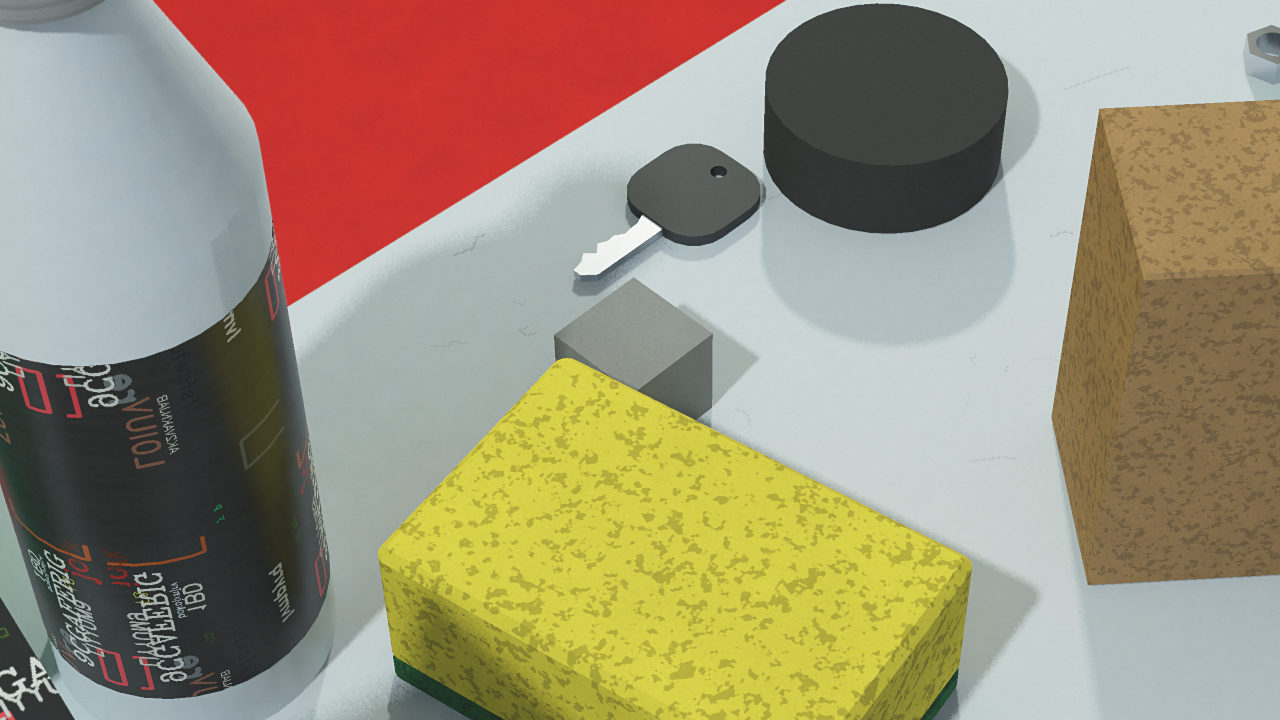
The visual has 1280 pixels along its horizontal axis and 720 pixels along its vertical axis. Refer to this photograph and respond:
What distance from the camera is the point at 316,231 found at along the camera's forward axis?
162.3cm

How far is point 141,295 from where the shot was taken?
0.421 metres

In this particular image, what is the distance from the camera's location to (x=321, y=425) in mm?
567

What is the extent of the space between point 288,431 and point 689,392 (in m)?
0.112

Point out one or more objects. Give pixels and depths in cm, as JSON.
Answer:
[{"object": "cap", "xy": [884, 117], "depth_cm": 59.8}, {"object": "key", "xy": [679, 205], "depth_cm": 60.7}]

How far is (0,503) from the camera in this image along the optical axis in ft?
1.816

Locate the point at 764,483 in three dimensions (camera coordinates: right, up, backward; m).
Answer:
(0.024, -0.024, -0.502)

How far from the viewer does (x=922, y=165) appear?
1.931 ft

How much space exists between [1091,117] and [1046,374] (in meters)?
0.086

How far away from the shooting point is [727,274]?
596 millimetres

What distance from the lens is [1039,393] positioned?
0.570 m

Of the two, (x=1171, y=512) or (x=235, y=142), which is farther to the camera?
(x=1171, y=512)

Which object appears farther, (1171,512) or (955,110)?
(955,110)

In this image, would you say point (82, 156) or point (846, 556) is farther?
point (846, 556)

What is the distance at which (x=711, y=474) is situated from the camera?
1.651 ft

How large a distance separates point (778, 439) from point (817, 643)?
3.67 inches

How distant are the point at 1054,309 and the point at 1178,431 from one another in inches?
3.64

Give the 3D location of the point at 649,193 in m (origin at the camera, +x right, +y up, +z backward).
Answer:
(0.002, 0.039, -0.610)
